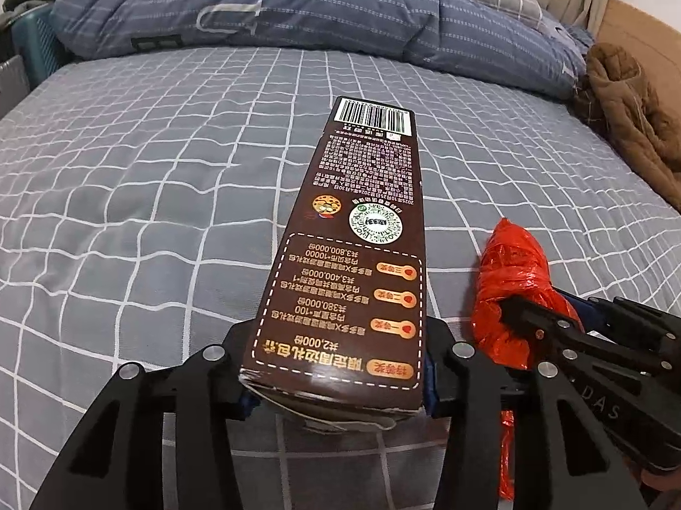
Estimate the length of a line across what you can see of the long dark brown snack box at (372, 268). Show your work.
Actual size ≈ 4.5 cm
Endpoints: (281, 241), (426, 285)
Apparent size = √((426 − 281)² + (285 − 241)²) = 152 px
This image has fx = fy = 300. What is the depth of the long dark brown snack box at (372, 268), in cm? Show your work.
Distance from the camera = focal length × actual size / apparent size = 300 × 4.5 / 152 = 8.9 cm
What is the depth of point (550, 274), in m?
0.199
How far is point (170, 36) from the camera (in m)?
0.506
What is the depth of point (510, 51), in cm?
55.2
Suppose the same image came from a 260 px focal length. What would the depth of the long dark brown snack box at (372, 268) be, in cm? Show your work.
Distance from the camera = focal length × actual size / apparent size = 260 × 4.5 / 152 = 7.7 cm
